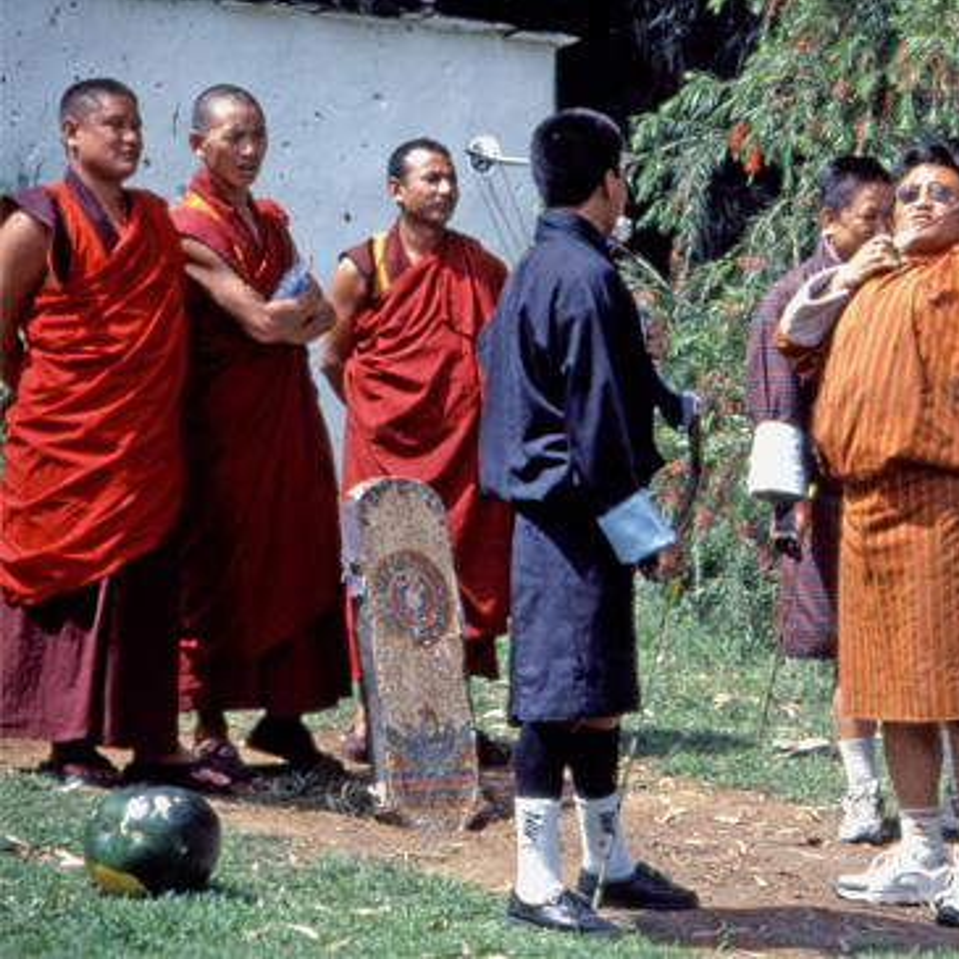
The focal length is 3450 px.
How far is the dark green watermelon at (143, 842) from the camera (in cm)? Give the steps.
Edge pixels: (83, 841), (221, 841)
True span ≈ 31.3 cm
Span in pixels = 221 − 83 = 138 px
Distance = focal length × true span / span in pixels = 3450 × 31.3 / 138 = 782.5 cm
